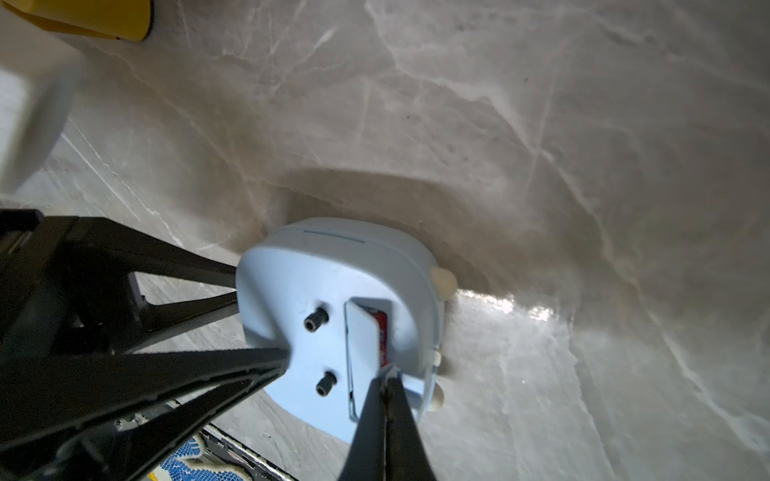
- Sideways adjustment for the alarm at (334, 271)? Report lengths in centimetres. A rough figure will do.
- Left: 2 centimetres.
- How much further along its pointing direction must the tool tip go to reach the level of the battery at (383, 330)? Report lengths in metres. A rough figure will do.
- 0.01 metres.
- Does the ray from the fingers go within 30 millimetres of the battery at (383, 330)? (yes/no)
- Yes.
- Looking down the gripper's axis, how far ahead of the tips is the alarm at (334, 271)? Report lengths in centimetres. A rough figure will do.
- 2 centimetres.
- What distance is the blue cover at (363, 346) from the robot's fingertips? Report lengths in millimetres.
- 17 millimetres.
